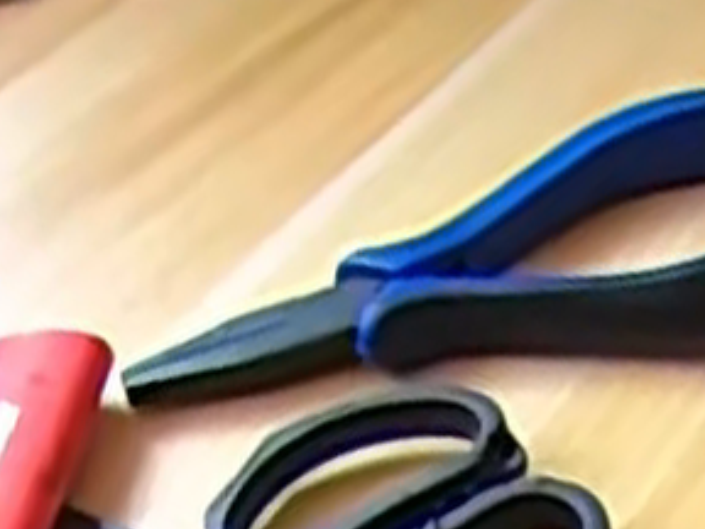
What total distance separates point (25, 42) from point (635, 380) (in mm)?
172

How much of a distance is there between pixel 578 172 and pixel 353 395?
0.067m

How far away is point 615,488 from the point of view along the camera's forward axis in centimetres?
28.9

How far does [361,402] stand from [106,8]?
0.160 meters

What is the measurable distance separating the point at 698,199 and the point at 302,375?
0.085 meters

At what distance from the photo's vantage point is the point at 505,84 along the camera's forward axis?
384mm

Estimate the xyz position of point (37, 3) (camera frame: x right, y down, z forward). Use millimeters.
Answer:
(-69, -57, 428)

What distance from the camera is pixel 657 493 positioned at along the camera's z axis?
28.7 cm

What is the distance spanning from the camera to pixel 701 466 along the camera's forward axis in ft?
0.957

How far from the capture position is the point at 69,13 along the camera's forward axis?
42.4cm

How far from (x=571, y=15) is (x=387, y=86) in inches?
1.72

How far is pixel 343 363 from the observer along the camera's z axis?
0.314m

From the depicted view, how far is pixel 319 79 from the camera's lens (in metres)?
0.396

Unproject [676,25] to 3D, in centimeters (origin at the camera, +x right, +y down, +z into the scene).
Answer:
(6.8, -5.0, 39.4)

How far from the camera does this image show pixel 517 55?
0.392 metres

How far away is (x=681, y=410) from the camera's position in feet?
0.990

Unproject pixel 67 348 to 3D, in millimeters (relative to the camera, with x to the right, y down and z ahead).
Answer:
(-46, 14, 314)
